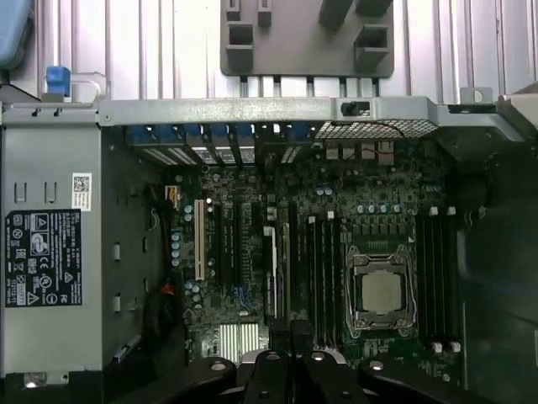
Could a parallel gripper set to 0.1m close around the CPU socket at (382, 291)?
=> yes
